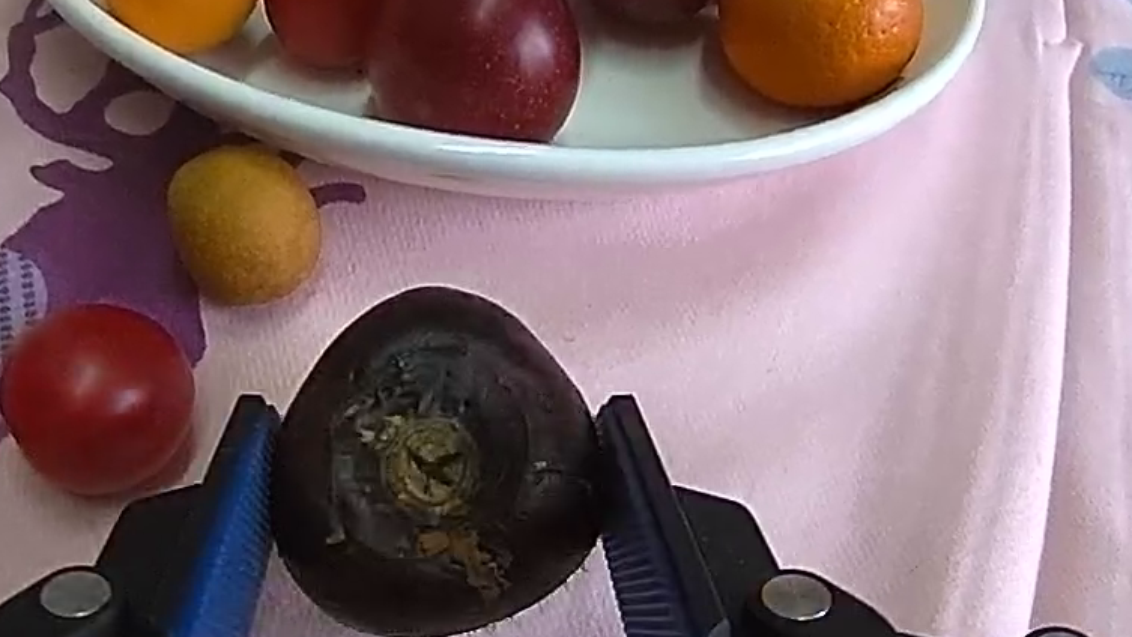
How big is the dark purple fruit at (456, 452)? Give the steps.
Real size ≈ 4.2 cm
Edge pixels: (298, 583), (560, 368)
Size in pixels = sqrt((560 - 298)^2 + (583 - 368)^2) = 339 px
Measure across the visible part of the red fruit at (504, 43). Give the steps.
Real size ≈ 3.7 cm
Edge pixels: (377, 23), (580, 56)
Size in pixels = sqrt((580 - 377)^2 + (56 - 23)^2) = 206 px
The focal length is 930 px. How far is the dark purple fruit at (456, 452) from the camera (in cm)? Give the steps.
Depth = focal length * real size / size in pixels = 930 * 4.2 / 339 = 11.5 cm
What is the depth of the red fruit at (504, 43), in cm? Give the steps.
Depth = focal length * real size / size in pixels = 930 * 3.7 / 206 = 16.7 cm
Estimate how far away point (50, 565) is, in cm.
12.8
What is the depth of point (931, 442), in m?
0.149
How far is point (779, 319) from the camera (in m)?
0.169
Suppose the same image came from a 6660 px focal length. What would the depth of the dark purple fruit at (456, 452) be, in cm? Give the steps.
Depth = focal length * real size / size in pixels = 6660 * 4.2 / 339 = 82.5 cm
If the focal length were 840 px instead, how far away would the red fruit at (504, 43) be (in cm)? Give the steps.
Depth = focal length * real size / size in pixels = 840 * 3.7 / 206 = 15.1 cm
